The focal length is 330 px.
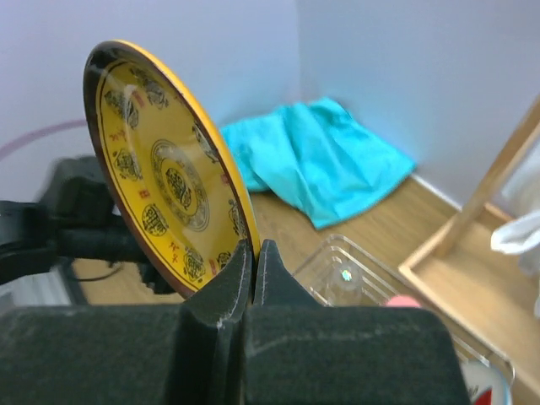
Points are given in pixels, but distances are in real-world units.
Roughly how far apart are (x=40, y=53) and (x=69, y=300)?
1.481ft

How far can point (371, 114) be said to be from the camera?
28.84 inches

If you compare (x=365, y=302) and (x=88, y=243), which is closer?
(x=88, y=243)

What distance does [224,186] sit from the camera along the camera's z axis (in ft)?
0.528

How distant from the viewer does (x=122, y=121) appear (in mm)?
196

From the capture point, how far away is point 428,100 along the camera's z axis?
1.986ft

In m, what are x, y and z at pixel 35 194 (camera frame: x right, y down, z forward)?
(-0.463, -0.019, 0.642)

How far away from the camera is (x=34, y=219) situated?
1.122 feet

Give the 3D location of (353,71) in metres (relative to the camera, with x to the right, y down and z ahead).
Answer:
(0.172, -0.283, 0.703)

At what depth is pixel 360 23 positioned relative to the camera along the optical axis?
2.032ft

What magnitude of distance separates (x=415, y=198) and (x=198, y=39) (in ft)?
1.862

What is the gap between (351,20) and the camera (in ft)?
2.068

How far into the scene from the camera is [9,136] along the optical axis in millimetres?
556

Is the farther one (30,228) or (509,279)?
(509,279)

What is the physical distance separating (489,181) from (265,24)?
0.588m

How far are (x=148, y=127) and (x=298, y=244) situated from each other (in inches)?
20.42

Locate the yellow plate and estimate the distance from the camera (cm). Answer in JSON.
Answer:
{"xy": [159, 168], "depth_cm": 20.3}

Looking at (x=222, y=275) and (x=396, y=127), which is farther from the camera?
(x=396, y=127)
